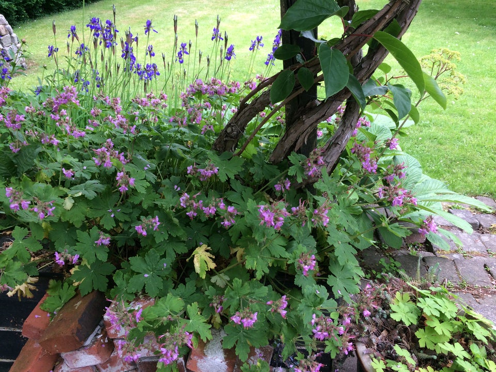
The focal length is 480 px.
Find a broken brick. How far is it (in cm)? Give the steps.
Location: (74, 323)
Edge pixels: (47, 350), (103, 294)
Span in the image = √((103 - 47)² + (350 - 294)²) = 79 px
Real span ≈ 16.2 cm
Depth = focal length · real span / span in the image = 480 · 16.2 / 79 = 98.4 cm
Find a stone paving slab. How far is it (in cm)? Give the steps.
Location: (473, 270)
Edge pixels: (455, 258), (491, 283)
Span in the image = √((491 - 455)² + (283 - 258)²) = 44 px
Real span ≈ 12.4 cm
Depth = focal length · real span / span in the image = 480 · 12.4 / 44 = 135.3 cm
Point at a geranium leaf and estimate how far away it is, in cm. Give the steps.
Location: (93, 276)
Edge pixels: (75, 282), (114, 267)
Span in the image = √((114 - 75)² + (282 - 267)²) = 42 px
Real span ≈ 8.7 cm
Depth = focal length · real span / span in the image = 480 · 8.7 / 42 = 99.4 cm
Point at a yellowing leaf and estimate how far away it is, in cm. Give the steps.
Location: (202, 260)
Edge pixels: (202, 245), (203, 278)
Span in the image = √((203 - 202)² + (278 - 245)²) = 33 px
Real span ≈ 6.7 cm
Depth = focal length · real span / span in the image = 480 · 6.7 / 33 = 97.5 cm
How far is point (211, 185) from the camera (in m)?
1.164
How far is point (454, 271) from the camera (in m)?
1.365
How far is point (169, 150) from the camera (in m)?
1.139
